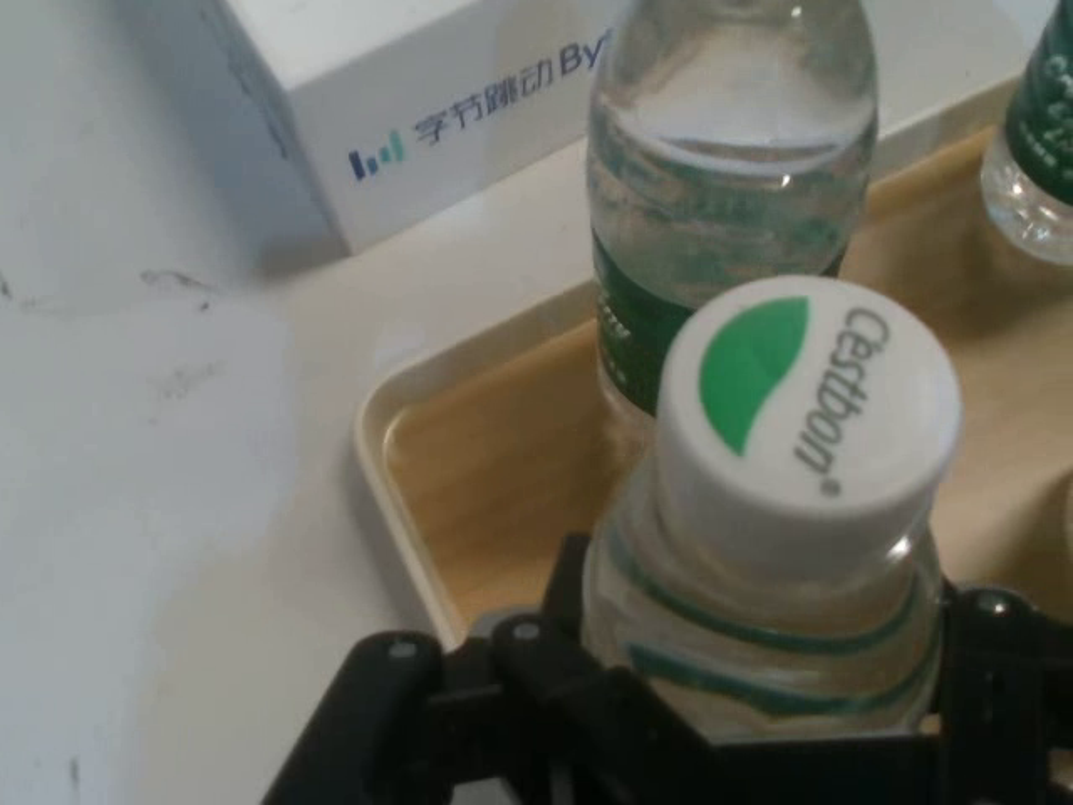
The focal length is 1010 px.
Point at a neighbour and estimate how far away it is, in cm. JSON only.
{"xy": [730, 151], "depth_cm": 18.6}
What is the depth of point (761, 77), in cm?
18.1
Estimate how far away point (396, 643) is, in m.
0.133
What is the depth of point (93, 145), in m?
0.369
